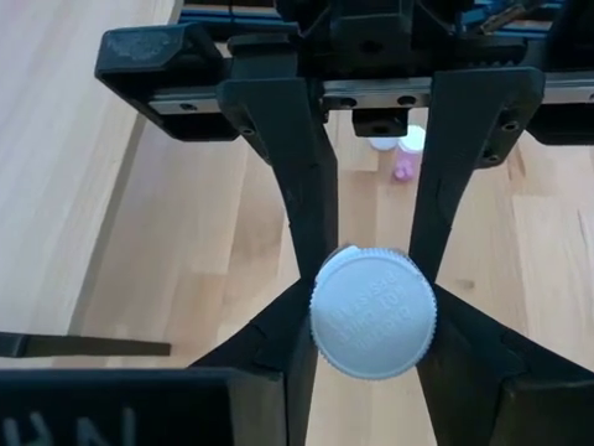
Question: For this image, determine the depth of pixel [443, 294]. Answer in metres.
Answer: 0.087

Question: What's the range from the camera to pixel [506, 97]? Answer in metres.
Answer: 0.104

Question: Pixel [443, 294] to pixel [551, 39], how far? Answer in metres.
Answer: 0.088

Question: Is the separation between pixel [551, 39] and the camera under 0.05 m?
Answer: No

Question: Where along the depth axis is pixel [505, 280], counting from the camera? Answer in metres.
Answer: 0.365

Question: How far does pixel [290, 380] lie from the point of view of this shot? Answer in metres.
Answer: 0.064

Question: From the camera, how far is pixel [243, 364]? Answer in metres.
Answer: 0.061

